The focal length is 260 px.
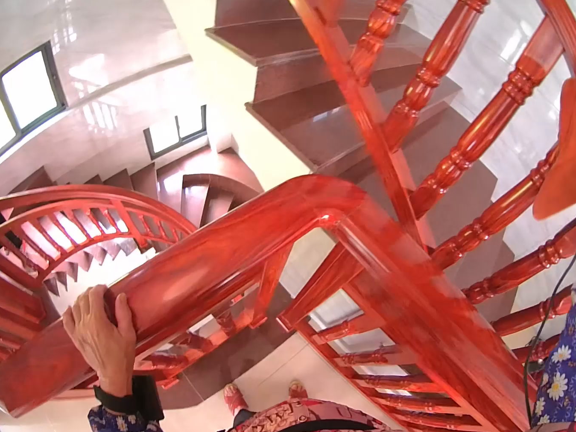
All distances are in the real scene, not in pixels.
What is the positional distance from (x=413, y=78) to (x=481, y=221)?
12.23 inches

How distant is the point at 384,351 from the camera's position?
621 millimetres

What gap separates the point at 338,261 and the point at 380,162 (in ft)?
0.76

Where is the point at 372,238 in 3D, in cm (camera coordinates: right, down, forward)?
(13.7, 3.7, 41.5)

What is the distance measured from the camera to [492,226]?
397 millimetres

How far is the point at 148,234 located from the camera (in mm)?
2517

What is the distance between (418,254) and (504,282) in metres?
0.26

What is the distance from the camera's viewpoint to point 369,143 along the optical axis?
53.5 cm

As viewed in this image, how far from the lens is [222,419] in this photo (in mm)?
856

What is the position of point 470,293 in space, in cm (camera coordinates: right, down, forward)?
(42.6, 18.9, 49.4)

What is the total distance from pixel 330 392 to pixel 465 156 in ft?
3.84

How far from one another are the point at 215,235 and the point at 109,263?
7.520 ft

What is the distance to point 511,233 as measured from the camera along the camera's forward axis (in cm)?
126.7

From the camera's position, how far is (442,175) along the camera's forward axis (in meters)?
0.45

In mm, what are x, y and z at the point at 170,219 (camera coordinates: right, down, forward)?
(-1162, 44, 2413)

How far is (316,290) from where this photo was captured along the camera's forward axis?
68.1cm

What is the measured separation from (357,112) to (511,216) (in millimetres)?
385

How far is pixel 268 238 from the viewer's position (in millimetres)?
386
